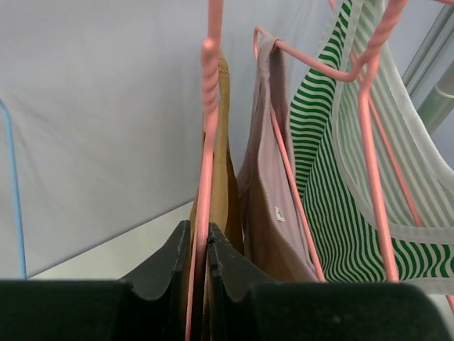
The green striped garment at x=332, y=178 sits thirty-five centimetres from the camera.
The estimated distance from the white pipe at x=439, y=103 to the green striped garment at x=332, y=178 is thirteen centimetres.
